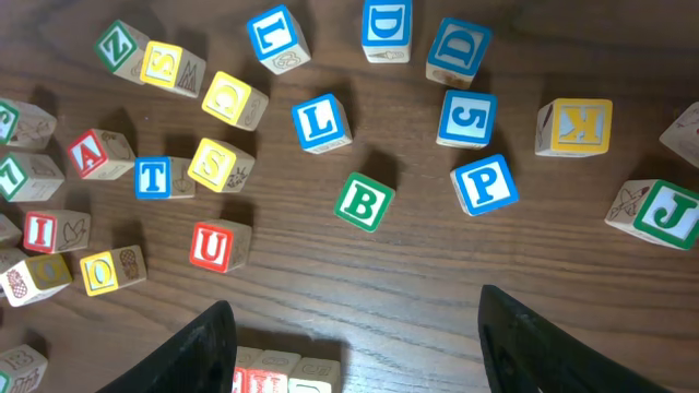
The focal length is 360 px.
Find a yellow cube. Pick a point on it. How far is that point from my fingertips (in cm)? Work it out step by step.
Where the fingertips would meet: pixel (345, 324), depth ≈ 9.5 cm
Yellow cube: pixel (209, 164), depth ≈ 24.8 cm
Forward = object depth − fingertip depth = 24.8 − 9.5 = 15.3 cm
Right of the fingertips ≈ -9.6 cm
Down from the fingertips ≈ -5.6 cm
Total distance = √(forward² + right² + down²) = √(15.3² + (-9.6)² + (-5.6)²) = 18.9 cm
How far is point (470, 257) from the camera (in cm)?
24.2
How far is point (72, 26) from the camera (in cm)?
30.7
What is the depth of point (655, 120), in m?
0.22
